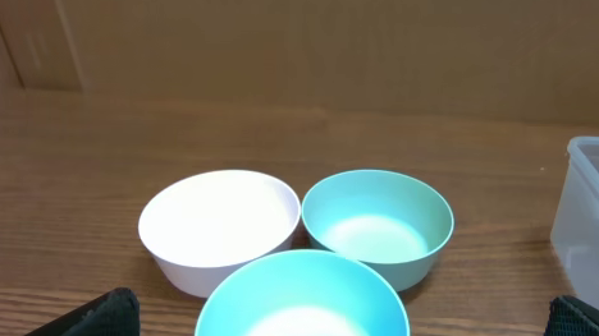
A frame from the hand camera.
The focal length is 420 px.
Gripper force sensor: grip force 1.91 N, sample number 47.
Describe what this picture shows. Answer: A white bowl and two light teal bowls sit close together on a brown wood-look surface, with part of a pale container at the right edge and dark gripper tips in the lower corners.
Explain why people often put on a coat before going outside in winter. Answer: A coat helps keep their body warm in the cold air.
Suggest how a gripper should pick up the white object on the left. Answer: Pinch it gently by the rim.
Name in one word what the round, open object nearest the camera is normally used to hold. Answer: Food
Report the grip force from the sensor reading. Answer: 1.91 N
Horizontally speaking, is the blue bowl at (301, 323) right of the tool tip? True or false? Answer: False.
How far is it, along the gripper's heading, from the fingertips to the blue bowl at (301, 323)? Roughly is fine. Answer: 5 in.
